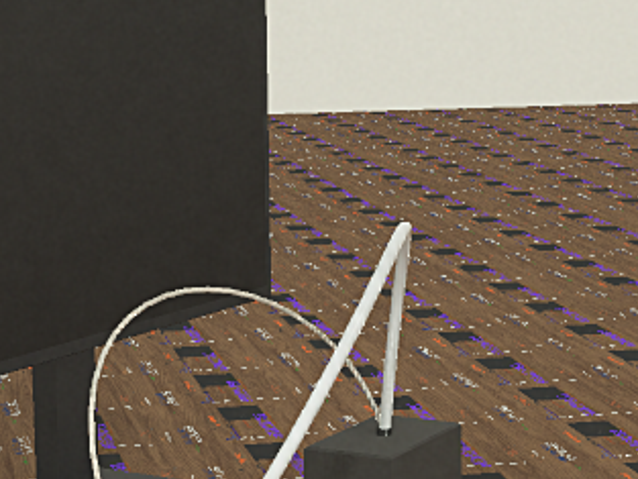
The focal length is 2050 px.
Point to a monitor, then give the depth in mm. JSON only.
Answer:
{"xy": [31, 168], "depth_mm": 1664}

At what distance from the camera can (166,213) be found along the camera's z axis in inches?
72.06

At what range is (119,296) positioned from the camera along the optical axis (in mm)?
1778

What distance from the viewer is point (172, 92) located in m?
1.827

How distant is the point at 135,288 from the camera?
1798 mm

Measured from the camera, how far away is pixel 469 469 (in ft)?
6.223
